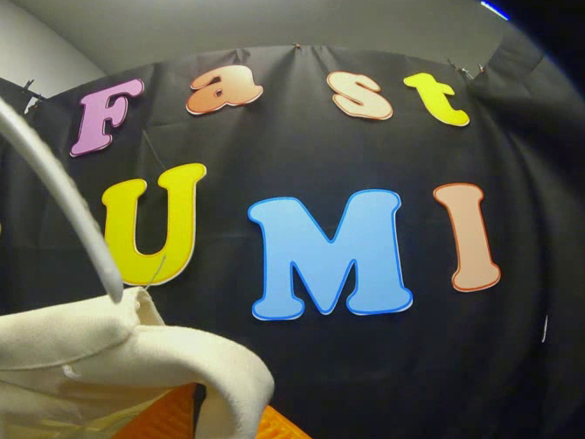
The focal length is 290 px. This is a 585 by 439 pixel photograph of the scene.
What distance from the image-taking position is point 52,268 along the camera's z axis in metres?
0.509

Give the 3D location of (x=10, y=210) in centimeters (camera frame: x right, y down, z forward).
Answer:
(-86.2, -8.1, 54.6)

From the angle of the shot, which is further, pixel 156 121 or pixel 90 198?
pixel 156 121

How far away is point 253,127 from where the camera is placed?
705mm

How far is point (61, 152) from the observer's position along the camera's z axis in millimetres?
676

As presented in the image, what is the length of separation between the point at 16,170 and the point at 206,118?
70.4cm

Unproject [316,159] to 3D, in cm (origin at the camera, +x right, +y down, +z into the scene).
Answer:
(6.3, -16.3, 66.7)

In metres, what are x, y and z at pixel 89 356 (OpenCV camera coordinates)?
(-0.067, 0.053, 0.066)

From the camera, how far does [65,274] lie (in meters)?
0.510

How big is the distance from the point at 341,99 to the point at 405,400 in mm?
877

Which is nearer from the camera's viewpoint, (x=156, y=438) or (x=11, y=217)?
(x=156, y=438)

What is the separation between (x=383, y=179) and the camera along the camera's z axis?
0.648 m

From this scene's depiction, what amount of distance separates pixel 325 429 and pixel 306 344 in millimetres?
247

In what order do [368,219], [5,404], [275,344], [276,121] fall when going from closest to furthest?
[5,404]
[275,344]
[368,219]
[276,121]

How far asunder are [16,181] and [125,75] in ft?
1.995

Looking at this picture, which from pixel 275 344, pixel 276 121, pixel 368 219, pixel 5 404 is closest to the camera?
pixel 5 404

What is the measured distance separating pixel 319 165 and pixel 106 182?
0.568 m

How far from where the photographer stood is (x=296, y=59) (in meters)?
0.824

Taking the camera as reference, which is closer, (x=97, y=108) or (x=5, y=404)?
(x=5, y=404)

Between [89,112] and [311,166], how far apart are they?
792 millimetres

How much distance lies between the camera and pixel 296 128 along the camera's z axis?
27.63 inches

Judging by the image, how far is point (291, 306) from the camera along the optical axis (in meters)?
0.549

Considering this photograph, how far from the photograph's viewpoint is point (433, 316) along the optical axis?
54.1cm
